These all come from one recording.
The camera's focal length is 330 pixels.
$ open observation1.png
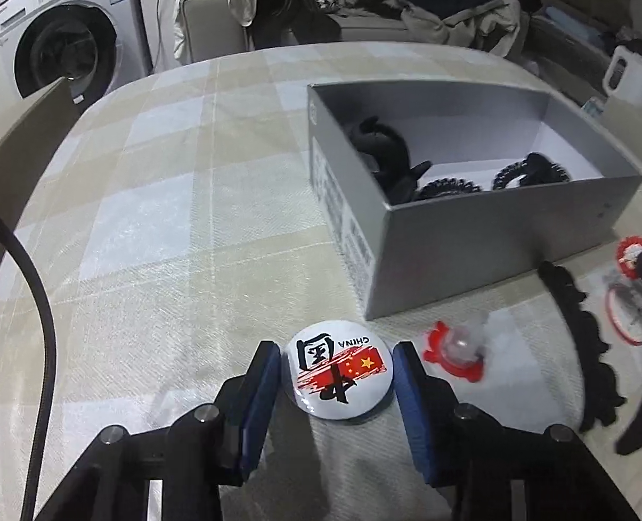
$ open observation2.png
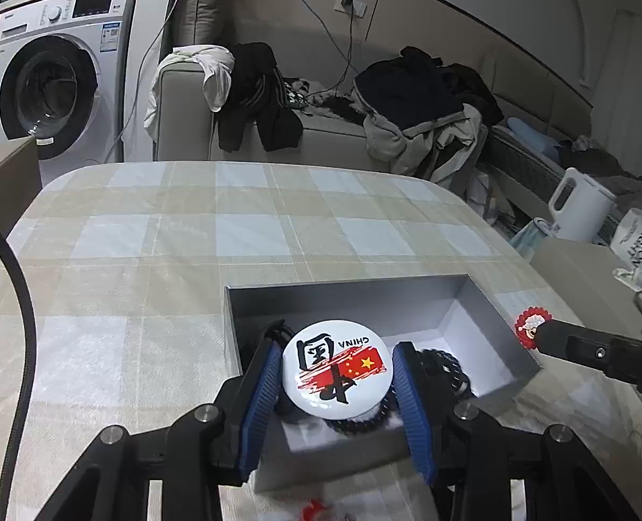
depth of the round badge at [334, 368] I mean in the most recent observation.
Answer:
about 116mm
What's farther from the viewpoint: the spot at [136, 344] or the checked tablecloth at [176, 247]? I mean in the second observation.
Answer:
the checked tablecloth at [176, 247]
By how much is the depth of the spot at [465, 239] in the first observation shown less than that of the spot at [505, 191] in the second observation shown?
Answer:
1693mm
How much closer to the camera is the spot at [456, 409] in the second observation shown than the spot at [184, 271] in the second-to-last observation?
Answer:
82mm
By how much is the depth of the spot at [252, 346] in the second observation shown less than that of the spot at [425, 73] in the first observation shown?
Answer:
145mm
